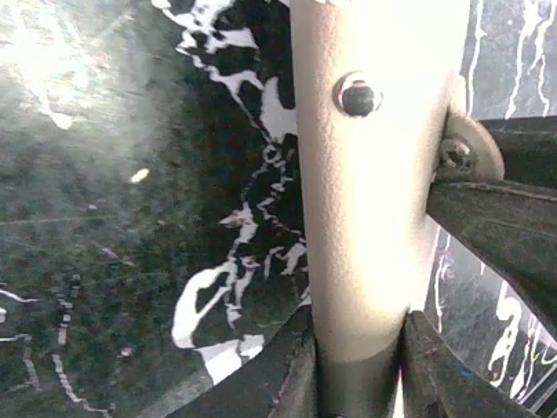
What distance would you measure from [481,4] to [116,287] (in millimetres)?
122

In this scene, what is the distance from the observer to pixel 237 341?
15.1 cm

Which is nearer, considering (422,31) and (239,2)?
(422,31)

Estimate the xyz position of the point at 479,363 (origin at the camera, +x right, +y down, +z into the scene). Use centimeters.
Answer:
(9.6, 7.4, 27.1)

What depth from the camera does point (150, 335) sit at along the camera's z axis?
0.431ft

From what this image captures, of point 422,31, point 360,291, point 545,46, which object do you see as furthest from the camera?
point 545,46

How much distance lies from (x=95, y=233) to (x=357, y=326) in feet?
0.166

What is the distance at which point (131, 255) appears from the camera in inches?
4.75

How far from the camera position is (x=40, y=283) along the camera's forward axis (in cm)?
11.1

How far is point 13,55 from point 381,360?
0.082 meters

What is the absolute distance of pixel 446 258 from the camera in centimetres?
20.6

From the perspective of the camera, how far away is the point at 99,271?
117 millimetres

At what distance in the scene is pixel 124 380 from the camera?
5.17 inches

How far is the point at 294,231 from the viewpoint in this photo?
0.149 metres

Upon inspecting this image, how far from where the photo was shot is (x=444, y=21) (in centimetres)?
8.3

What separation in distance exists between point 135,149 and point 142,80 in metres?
0.012

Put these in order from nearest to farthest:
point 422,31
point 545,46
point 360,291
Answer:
point 422,31, point 360,291, point 545,46

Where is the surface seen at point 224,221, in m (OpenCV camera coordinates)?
(-0.011, 0.003, 0.133)

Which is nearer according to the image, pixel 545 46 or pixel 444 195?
pixel 444 195

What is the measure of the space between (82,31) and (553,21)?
0.159m

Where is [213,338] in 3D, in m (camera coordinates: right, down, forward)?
(-0.015, 0.031, 0.144)

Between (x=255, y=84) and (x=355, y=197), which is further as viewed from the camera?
(x=255, y=84)
